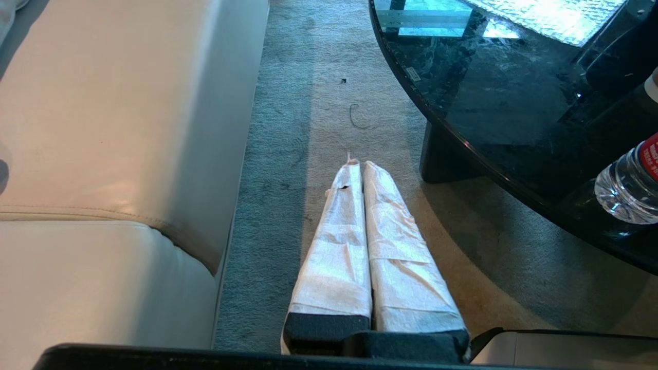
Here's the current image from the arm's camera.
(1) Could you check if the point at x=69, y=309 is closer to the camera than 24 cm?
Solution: No.
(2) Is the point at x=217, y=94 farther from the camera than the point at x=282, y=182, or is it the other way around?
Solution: The point at x=282, y=182.
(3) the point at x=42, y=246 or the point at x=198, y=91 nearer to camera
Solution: The point at x=42, y=246.
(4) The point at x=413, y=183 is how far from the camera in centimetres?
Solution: About 86.5 cm.
